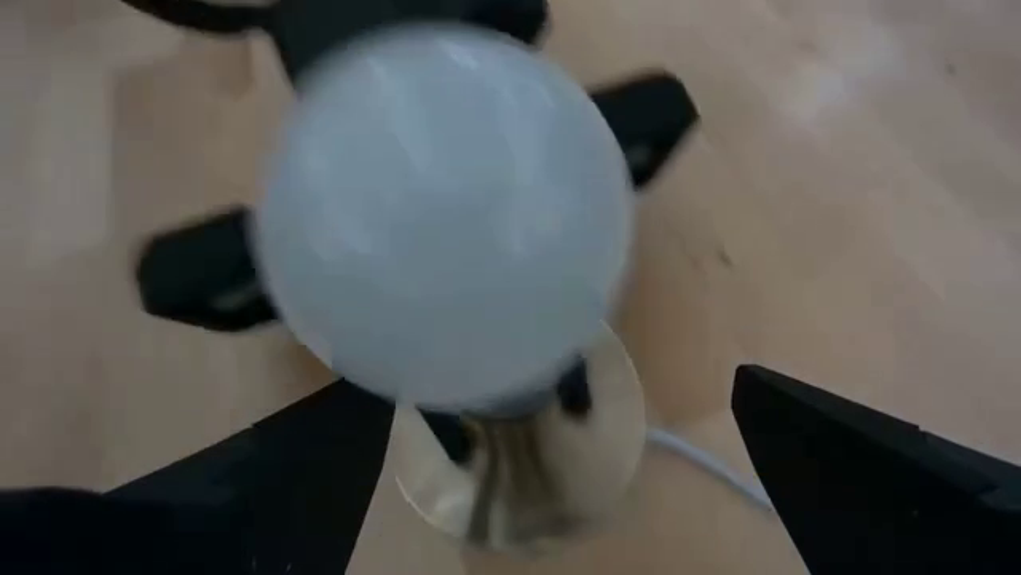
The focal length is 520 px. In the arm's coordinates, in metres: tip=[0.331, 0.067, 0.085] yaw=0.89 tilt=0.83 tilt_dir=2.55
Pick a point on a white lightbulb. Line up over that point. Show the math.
White lightbulb: pixel (444, 214)
Where the gripper would land: (562, 378)
Error right in the image ≈ -0.015 m
Error up in the image ≈ 0.007 m
Image right, in the arm's axes = (cos(yaw), sin(yaw)) = (cos(0.89), sin(0.89)) = (0.629, 0.777)
Image up, in the arm's axes = (-sin(yaw), cos(yaw)) = (-0.777, 0.629)
Move = error right * image right + error up * image up = -0.015 * (0.629, 0.777) + 0.007 * (-0.777, 0.629) = (-0.015, -0.007) m
Target = tip + move = (0.331, 0.067) + (-0.015, -0.007) = (0.316, 0.060) m
Length of the move = sqrt((-0.015)^2 + (-0.007)^2) = 0.017 m
Lined up already (within 0.02 m)? 0.017 < 0.02, so yes
